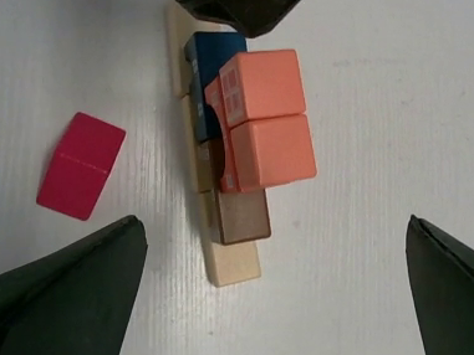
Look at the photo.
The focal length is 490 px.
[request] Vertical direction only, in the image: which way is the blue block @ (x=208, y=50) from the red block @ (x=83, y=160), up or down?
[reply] up
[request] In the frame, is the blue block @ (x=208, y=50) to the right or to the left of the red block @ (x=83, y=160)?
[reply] right
